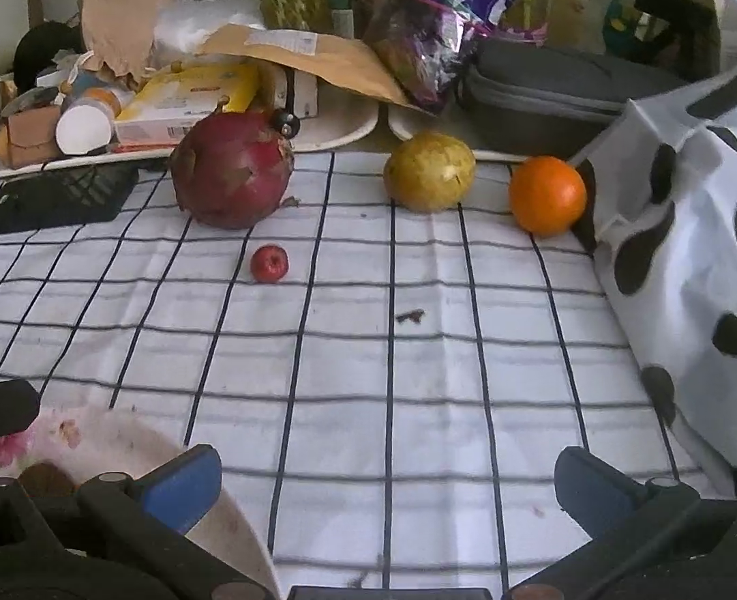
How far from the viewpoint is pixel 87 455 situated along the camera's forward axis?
19.1 cm

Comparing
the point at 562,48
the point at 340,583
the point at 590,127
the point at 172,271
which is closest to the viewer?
the point at 340,583

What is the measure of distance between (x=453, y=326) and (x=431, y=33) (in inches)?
10.30

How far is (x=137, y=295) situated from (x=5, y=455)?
0.420ft

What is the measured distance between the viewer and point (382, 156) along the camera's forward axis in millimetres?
389

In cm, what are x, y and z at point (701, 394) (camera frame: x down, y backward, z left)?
(4.6, -21.5, -16.8)

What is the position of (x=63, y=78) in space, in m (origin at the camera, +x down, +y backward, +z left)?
(-0.270, -0.494, 0.368)

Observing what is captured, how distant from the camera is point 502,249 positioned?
31.3 centimetres

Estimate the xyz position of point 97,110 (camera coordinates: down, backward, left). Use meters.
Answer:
(-0.164, -0.372, 0.233)

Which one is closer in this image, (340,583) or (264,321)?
(340,583)

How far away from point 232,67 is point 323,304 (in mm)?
297

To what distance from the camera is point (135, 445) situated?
7.40 inches

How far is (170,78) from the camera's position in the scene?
43.5cm

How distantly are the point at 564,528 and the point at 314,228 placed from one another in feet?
0.761

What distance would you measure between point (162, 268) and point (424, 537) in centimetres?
22.3

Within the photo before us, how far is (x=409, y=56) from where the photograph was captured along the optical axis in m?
0.392

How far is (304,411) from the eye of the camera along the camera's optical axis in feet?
0.757

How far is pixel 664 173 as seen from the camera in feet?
0.895

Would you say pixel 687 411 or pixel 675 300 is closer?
pixel 687 411

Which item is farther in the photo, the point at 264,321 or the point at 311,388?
the point at 264,321

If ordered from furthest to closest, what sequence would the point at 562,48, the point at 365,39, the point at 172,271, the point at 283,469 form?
the point at 365,39
the point at 562,48
the point at 172,271
the point at 283,469

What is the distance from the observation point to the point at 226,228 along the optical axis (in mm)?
318

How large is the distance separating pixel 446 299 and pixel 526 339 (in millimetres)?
50
